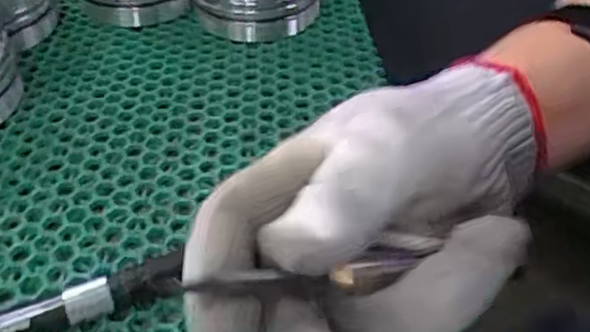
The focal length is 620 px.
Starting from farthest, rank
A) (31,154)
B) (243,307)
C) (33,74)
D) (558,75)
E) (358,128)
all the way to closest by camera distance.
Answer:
(33,74) > (31,154) > (558,75) > (358,128) > (243,307)

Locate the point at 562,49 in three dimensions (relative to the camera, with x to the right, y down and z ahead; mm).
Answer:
(117, -52, 283)

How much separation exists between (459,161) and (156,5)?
285 millimetres

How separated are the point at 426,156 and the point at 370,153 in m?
0.02

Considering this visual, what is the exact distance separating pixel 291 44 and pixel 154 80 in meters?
0.10

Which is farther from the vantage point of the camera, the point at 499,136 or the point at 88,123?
the point at 88,123

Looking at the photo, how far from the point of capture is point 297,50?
0.41 m

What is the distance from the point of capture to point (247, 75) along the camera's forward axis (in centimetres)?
38.9

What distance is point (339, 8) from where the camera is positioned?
45.6 centimetres

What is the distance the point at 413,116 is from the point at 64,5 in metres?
0.33

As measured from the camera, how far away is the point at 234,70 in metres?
0.39

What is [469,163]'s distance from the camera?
0.710 feet

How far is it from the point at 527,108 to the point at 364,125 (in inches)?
3.24

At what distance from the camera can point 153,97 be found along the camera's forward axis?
37.0cm

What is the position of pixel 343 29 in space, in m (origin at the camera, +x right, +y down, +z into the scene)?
(0.034, -0.095, 0.431)

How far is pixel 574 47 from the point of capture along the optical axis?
283 millimetres

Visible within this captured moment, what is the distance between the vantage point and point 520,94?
248 mm

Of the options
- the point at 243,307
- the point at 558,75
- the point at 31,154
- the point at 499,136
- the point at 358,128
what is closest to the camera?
the point at 243,307

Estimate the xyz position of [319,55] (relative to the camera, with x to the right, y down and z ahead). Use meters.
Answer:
(0.016, -0.073, 0.407)

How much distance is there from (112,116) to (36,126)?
4.4 cm

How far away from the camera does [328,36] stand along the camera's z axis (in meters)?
0.42

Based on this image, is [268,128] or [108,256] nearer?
[108,256]

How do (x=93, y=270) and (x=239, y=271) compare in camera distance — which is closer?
(x=239, y=271)
